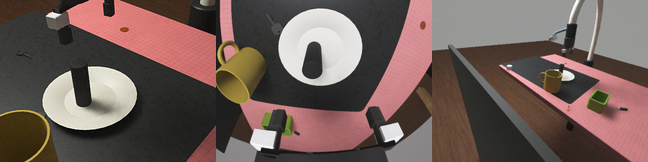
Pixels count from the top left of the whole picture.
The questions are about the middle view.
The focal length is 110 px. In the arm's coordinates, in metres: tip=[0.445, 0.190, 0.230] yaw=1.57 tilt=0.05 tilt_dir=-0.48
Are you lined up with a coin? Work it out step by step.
Coin: at (422, 25)
Where the gripper would land: (323, 54)
Offset right in the image ≈ 0.251 m
Offset up in the image ≈ 0.103 m
Image right, in the arm's axes = (cos(yaw), sin(yaw)) = (cos(1.57), sin(1.57)) = (0.001, 1.000)
Image up, in the arm's axes = (-sin(yaw), cos(yaw)) = (-1.000, 0.001)
Move = offset right × image right + offset up × image up = 0.251 × (0.001, 1.000) + 0.103 × (-1.000, 0.001) = (-0.103, 0.251) m
Target = tip + move = (0.445, 0.190) + (-0.103, 0.251) = (0.342, 0.441) m
Distance to move = √((-0.103)² + 0.251²) = 0.271 m
Lined up (within 0.02 m)? 0.271 ≥ 0.02, so no
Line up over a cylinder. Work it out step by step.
Cylinder: at (313, 61)
Where the gripper would land: (323, 54)
Offset right in the image ≈ -0.018 m
Offset up in the image ≈ 0.029 m (measured parallel to the ground, though from here the point appears below the landing spot)
Image right, in the arm's axes = (cos(yaw), sin(yaw)) = (cos(1.57), sin(1.57)) = (0.001, 1.000)
Image up, in the arm's axes = (-sin(yaw), cos(yaw)) = (-1.000, 0.001)
Move = offset right × image right + offset up × image up = -0.018 × (0.001, 1.000) + 0.029 × (-1.000, 0.001) = (-0.029, -0.018) m
Target = tip + move = (0.445, 0.190) + (-0.029, -0.018) = (0.416, 0.172) m
Distance to move = √((-0.029)² + (-0.018)²) = 0.034 m
Lined up already (within 0.02 m)? 0.034 ≥ 0.02, so no
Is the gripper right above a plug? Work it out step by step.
Plug: at (296, 132)
Where the gripper would land: (323, 54)
Offset right in the image ≈ -0.106 m
Offset up in the image ≈ -0.352 m
Image right, in the arm's axes = (cos(yaw), sin(yaw)) = (cos(1.57), sin(1.57)) = (0.001, 1.000)
Image up, in the arm's axes = (-sin(yaw), cos(yaw)) = (-1.000, 0.001)
Move = offset right × image right + offset up × image up = -0.106 × (0.001, 1.000) + (-0.352) × (-1.000, 0.001) = (0.352, -0.106) m
Target = tip + move = (0.445, 0.190) + (0.352, -0.106) = (0.797, 0.084) m
Distance to move = √(0.352² + (-0.106)²) = 0.368 m
Lined up (within 0.02 m)? 0.368 ≥ 0.02, so no
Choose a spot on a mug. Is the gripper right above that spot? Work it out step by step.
Mug: at (243, 69)
Where the gripper would land: (323, 54)
Offset right in the image ≈ -0.147 m
Offset up in the image ≈ 0.010 m (measured parallel to the ground, though from here the point appears below the landing spot)
Image right, in the arm's axes = (cos(yaw), sin(yaw)) = (cos(1.57), sin(1.57)) = (0.001, 1.000)
Image up, in the arm's axes = (-sin(yaw), cos(yaw)) = (-1.000, 0.001)
Move = offset right × image right + offset up × image up = -0.147 × (0.001, 1.000) + 0.010 × (-1.000, 0.001) = (-0.010, -0.147) m
Target = tip + move = (0.445, 0.190) + (-0.010, -0.147) = (0.435, 0.043) m
Distance to move = √((-0.010)² + (-0.147)²) = 0.147 m
Lined up (within 0.02 m)? 0.147 ≥ 0.02, so no
